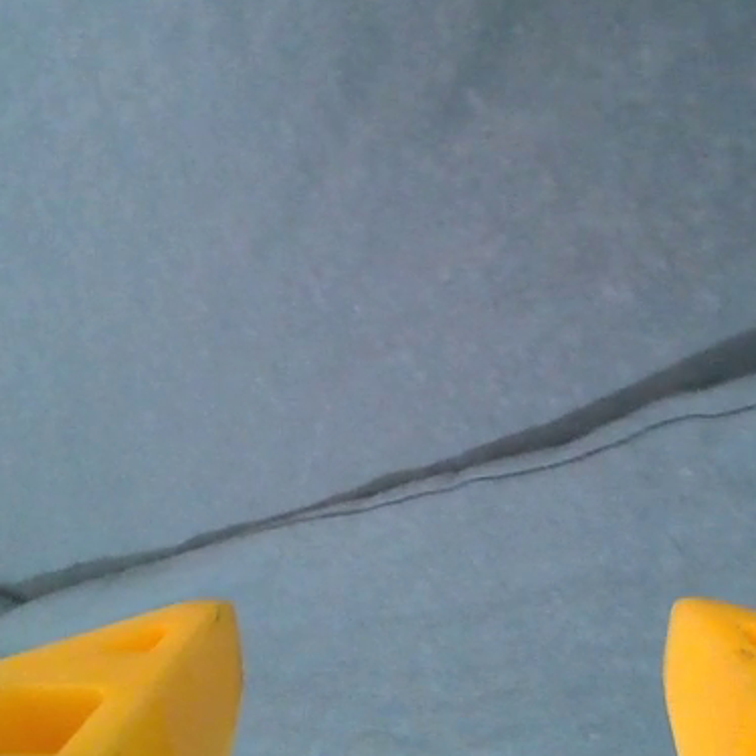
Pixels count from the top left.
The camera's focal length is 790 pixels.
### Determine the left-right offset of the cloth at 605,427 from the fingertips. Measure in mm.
Roughly 33 millimetres right.

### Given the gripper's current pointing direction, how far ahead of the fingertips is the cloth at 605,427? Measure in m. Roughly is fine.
Something like 0.08 metres.

